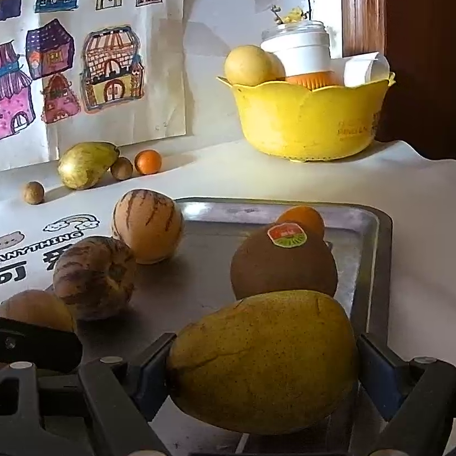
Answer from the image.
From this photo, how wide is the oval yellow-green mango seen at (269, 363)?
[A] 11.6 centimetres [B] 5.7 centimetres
B
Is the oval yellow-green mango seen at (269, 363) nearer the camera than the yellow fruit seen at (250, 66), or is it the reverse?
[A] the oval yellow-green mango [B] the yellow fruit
A
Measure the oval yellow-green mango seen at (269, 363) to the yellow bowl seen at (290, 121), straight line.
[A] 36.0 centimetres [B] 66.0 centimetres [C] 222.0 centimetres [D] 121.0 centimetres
A
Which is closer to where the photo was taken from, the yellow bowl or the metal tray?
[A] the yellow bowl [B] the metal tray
B
